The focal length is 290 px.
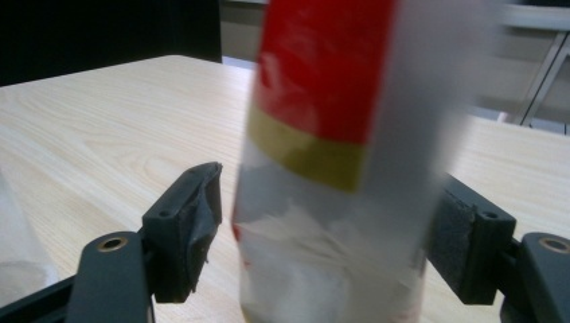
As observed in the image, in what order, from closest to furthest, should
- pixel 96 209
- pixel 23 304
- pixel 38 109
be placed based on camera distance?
1. pixel 23 304
2. pixel 96 209
3. pixel 38 109

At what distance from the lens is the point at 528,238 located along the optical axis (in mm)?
64

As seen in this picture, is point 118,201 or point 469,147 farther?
point 469,147

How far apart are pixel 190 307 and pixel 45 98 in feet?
1.41

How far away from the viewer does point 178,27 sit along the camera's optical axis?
3.676 ft

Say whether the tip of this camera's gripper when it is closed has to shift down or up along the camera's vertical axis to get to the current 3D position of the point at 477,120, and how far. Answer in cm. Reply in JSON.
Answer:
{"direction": "up", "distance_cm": 6.8}

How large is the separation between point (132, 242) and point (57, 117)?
0.41m

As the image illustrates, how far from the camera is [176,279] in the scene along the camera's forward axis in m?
0.07

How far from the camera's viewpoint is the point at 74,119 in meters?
0.37

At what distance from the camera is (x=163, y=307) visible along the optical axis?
159 millimetres

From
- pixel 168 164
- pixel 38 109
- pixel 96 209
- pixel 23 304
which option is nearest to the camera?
pixel 23 304

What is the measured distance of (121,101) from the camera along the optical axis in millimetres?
425

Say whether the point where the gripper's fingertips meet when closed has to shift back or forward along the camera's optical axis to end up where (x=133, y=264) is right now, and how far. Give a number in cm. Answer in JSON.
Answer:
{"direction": "back", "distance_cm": 5.5}

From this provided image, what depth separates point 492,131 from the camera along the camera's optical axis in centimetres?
40.0

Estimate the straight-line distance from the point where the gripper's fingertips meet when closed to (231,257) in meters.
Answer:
0.11

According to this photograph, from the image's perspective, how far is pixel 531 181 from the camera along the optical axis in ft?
0.96

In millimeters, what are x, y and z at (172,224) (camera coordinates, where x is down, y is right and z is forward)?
(14, -25, 66)

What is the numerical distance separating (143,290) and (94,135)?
0.34 metres

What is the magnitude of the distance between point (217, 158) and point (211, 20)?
47.20 inches

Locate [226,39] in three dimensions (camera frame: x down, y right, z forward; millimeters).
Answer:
(-697, -332, 1670)

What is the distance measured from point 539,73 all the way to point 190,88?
1.14m

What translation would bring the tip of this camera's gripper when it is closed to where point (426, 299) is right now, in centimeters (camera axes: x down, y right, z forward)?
(7.6, 7.6, 6.0)

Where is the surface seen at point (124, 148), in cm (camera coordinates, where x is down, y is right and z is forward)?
(-1.4, -17.1, 31.0)

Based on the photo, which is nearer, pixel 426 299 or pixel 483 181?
pixel 426 299

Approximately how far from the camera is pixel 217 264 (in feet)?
0.61
